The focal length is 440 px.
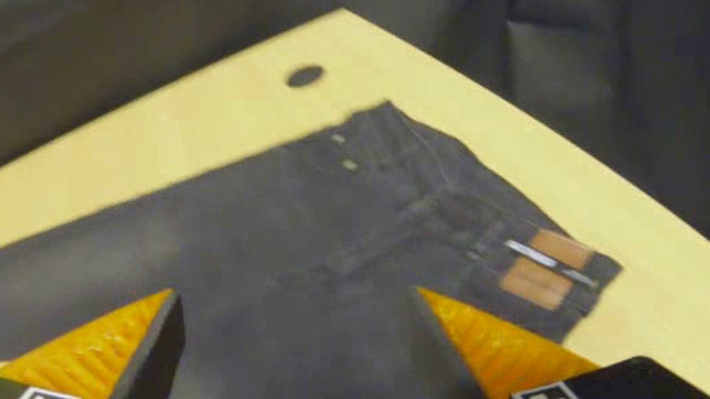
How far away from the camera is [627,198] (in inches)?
12.75

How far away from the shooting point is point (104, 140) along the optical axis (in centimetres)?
53.5

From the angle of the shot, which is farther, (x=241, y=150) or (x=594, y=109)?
(x=594, y=109)

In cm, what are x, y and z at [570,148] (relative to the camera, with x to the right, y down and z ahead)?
(20.7, -4.4, 37.4)

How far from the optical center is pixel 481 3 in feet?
2.606

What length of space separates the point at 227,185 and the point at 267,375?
222 mm

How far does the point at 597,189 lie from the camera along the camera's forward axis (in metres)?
0.337

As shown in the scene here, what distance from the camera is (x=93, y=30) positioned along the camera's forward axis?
19.69 inches

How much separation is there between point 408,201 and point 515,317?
0.145 metres

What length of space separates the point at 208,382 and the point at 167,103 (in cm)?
46.1

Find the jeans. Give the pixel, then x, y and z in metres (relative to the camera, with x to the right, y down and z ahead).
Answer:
[287, 259], at (-0.052, 0.055, 0.338)

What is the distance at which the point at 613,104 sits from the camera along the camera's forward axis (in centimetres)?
87.6

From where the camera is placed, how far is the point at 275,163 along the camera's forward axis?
1.385ft

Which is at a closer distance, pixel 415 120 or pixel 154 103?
pixel 415 120

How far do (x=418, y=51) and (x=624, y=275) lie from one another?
0.404 m

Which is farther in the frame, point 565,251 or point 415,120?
point 415,120

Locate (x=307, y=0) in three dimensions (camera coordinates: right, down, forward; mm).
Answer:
(-71, -373, 644)

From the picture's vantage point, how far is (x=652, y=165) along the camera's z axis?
0.906 m
